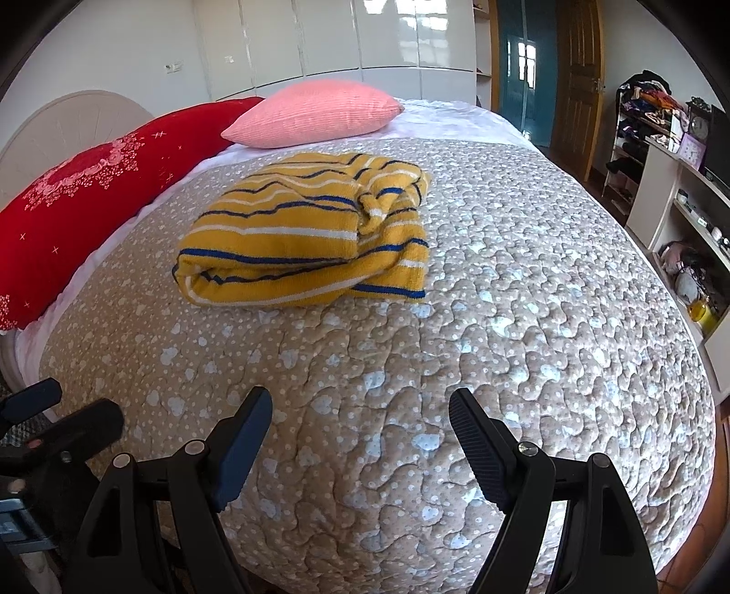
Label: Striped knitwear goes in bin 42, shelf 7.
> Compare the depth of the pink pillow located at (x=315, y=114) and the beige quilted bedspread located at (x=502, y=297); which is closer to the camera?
beige quilted bedspread
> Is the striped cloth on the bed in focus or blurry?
In focus
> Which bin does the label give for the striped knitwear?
Bin 42
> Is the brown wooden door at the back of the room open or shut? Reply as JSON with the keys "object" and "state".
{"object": "wooden door", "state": "open"}
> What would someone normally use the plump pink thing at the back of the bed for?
It is a pillow, normally used to rest your head on.
